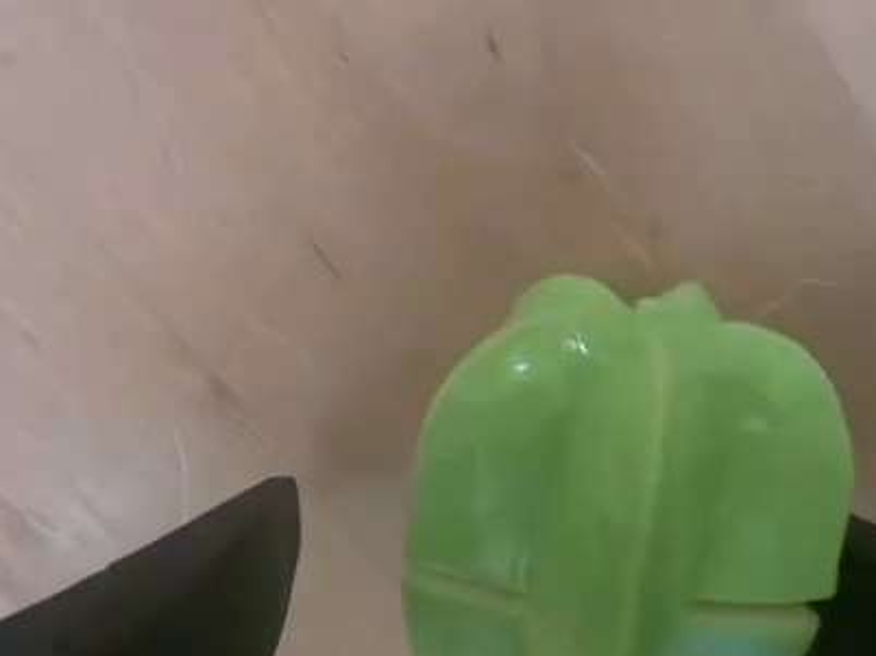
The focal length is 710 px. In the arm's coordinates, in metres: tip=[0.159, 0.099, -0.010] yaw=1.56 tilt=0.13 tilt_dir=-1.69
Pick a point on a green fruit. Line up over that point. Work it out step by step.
Green fruit: pixel (628, 524)
Spot straight below the gripper: (536, 511)
Gap right in the picture ≈ 0.010 m
Gap up in the picture ≈ 0.018 m
Picture right, in the arm's axes = (cos(yaw), sin(yaw)) = (cos(1.56), sin(1.56)) = (0.011, 1.000)
Picture up, in the arm's axes = (-sin(yaw), cos(yaw)) = (-1.000, 0.011)
Move = gap right × picture right + gap up × picture up = 0.010 × (0.011, 1.000) + 0.018 × (-1.000, 0.011) = (-0.018, 0.010) m
New position = tip + move = (0.159, 0.099) + (-0.018, 0.010) = (0.141, 0.109) m
Length of the move = √((-0.018)² + 0.010²) = 0.021 m
Already lined up (within 0.02 m)? 0.021 ≥ 0.02, so no
